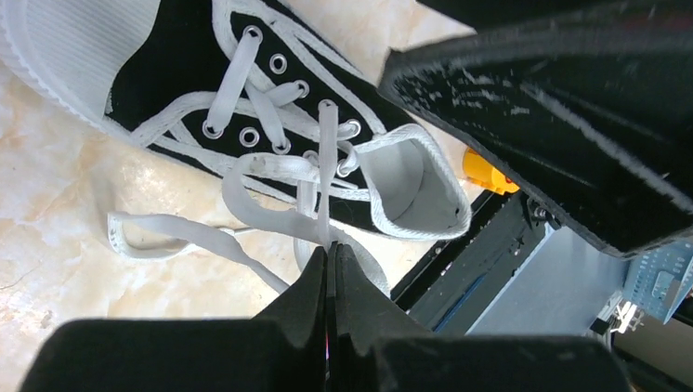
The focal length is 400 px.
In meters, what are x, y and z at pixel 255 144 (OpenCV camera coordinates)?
(-0.040, -0.022, 0.175)

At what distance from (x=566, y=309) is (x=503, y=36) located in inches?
27.87

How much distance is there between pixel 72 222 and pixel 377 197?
15.0cm

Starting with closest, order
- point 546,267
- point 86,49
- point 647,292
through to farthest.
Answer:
point 86,49 → point 546,267 → point 647,292

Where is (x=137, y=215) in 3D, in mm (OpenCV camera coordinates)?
(-111, 10, 208)

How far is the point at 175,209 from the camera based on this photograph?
0.221 m

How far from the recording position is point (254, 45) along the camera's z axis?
0.551 ft

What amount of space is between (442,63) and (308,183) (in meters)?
0.089

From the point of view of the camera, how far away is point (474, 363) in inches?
1.26

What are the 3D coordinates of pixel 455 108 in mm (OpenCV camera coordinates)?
(29, -23, 106)

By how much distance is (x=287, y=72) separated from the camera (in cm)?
18.2

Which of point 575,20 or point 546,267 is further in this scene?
point 546,267

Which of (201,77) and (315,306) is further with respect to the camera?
(201,77)

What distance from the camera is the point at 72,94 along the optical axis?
0.144 m

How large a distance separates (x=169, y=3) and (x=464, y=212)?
0.180 metres

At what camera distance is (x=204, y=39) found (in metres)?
0.160

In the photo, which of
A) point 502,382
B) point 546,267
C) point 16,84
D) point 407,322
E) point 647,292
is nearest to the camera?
point 502,382

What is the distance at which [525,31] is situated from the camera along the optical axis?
0.284 ft

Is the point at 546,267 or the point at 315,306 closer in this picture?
the point at 315,306

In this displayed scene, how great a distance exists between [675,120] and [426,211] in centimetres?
17.6

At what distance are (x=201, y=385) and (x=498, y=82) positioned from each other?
0.091 m

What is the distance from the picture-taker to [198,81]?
0.532 ft

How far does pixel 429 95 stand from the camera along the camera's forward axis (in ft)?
0.349
